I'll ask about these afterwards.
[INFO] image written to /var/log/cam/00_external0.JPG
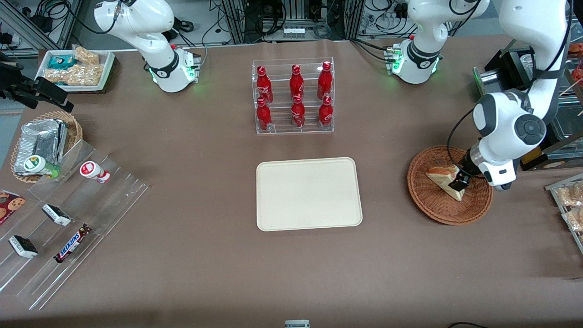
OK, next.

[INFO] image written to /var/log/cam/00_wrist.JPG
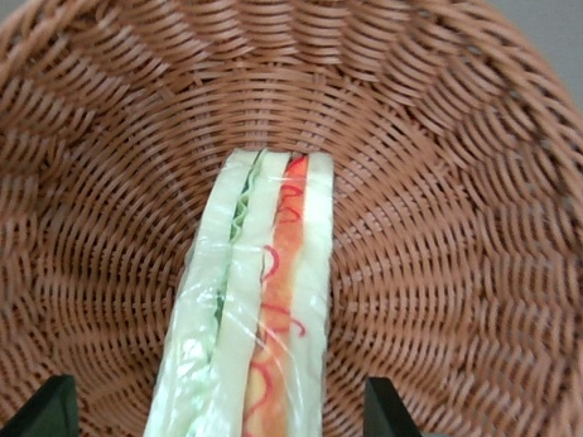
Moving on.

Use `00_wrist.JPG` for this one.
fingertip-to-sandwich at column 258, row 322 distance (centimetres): 2.4
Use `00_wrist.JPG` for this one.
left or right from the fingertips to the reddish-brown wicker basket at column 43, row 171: left
